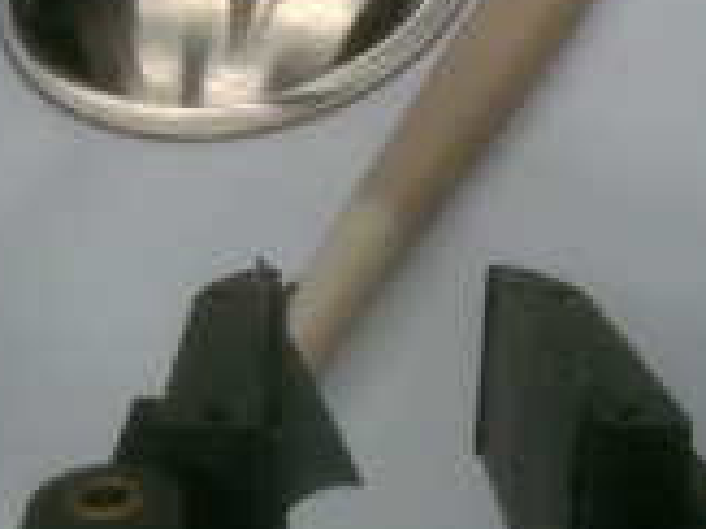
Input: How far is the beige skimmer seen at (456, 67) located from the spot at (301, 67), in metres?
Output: ~0.045 m
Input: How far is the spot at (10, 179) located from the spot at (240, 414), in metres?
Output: ~0.196 m
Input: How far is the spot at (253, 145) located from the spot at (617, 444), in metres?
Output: ~0.187 m
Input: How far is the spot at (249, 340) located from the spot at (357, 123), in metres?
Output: ~0.166 m
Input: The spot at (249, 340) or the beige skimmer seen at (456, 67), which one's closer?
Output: the spot at (249, 340)
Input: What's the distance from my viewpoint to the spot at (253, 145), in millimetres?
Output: ~249 mm
